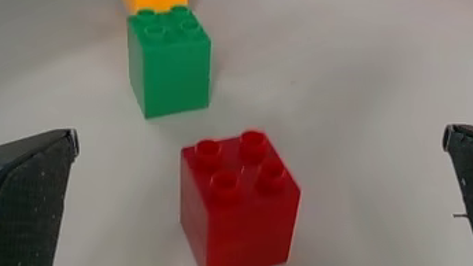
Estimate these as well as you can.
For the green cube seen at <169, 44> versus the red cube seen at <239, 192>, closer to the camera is the red cube.
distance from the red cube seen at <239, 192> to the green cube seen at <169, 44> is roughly 0.095 meters
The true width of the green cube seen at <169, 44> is 0.039 meters.
